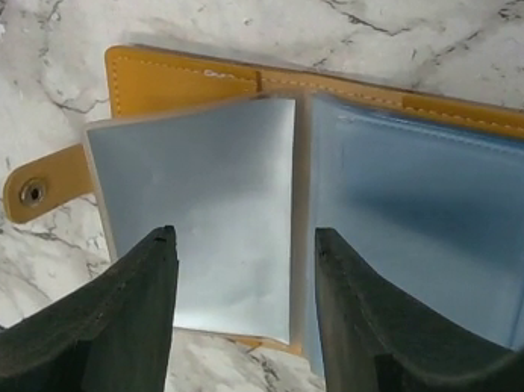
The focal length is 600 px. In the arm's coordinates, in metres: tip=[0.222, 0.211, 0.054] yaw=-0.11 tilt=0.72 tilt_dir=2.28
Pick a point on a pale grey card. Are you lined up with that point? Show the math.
Pale grey card: pixel (203, 171)
Where the gripper would land if lowered straight down: (310, 192)
Offset right in the picture ≈ -0.027 m
Offset up in the picture ≈ 0.006 m
Picture right, in the arm's axes = (cos(yaw), sin(yaw)) = (cos(-0.11), sin(-0.11)) = (0.994, -0.110)
Picture up, in the arm's axes = (-sin(yaw), cos(yaw)) = (0.110, 0.994)
Move = offset right × picture right + offset up × picture up = -0.027 × (0.994, -0.110) + 0.006 × (0.110, 0.994) = (-0.026, 0.009) m
New position = tip + move = (0.222, 0.211) + (-0.026, 0.009) = (0.196, 0.220) m
Length of the move = √((-0.026)² + 0.009²) = 0.028 m
Lined up (within 0.02 m)? 0.028 ≥ 0.02, so no
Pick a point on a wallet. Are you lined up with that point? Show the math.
Wallet: pixel (512, 209)
Where the gripper would land if lowered straight down: (310, 192)
Offset right in the picture ≈ 0.056 m
Offset up in the picture ≈ 0.009 m, after correcting for the viewing angle (in raw pixels, the point is below the landing spot)
Picture right, in the arm's axes = (cos(yaw), sin(yaw)) = (cos(-0.11), sin(-0.11)) = (0.994, -0.110)
Picture up, in the arm's axes = (-sin(yaw), cos(yaw)) = (0.110, 0.994)
Move = offset right × picture right + offset up × picture up = 0.056 × (0.994, -0.110) + 0.009 × (0.110, 0.994) = (0.057, 0.003) m
New position = tip + move = (0.222, 0.211) + (0.057, 0.003) = (0.279, 0.214) m
Length of the move = √(0.057² + 0.003²) = 0.057 m
Lined up (within 0.02 m)? 0.057 ≥ 0.02, so no
